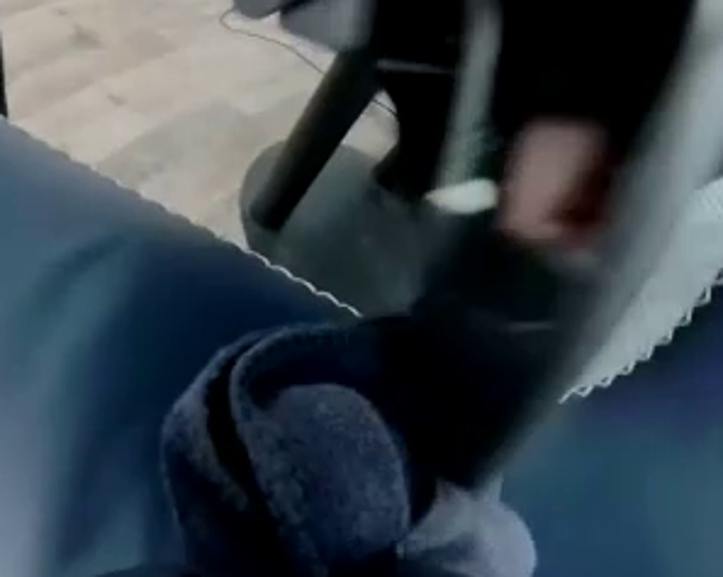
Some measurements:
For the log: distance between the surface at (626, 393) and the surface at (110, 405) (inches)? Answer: 7.4 inches
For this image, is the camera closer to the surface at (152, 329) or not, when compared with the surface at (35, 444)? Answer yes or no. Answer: no
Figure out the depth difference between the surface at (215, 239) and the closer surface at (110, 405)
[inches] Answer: Depth difference is 2.0 inches.
